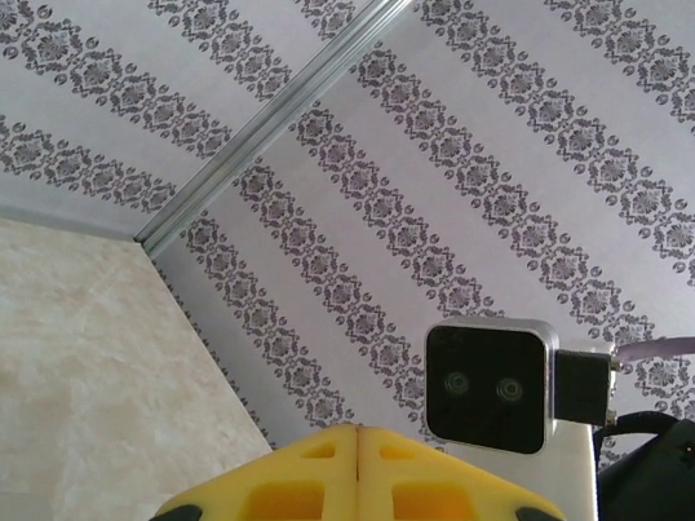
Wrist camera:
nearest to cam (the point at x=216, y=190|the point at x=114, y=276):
the point at x=114, y=276
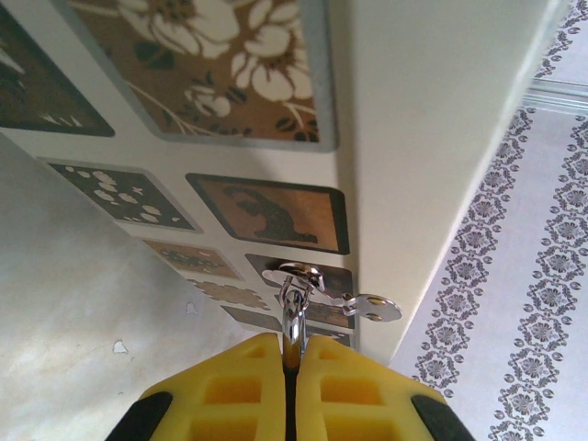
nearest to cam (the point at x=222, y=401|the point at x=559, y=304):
the point at x=222, y=401
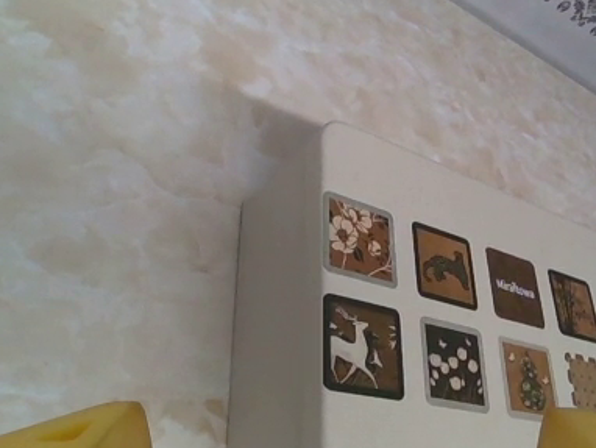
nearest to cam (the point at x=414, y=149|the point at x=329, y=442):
the point at x=329, y=442
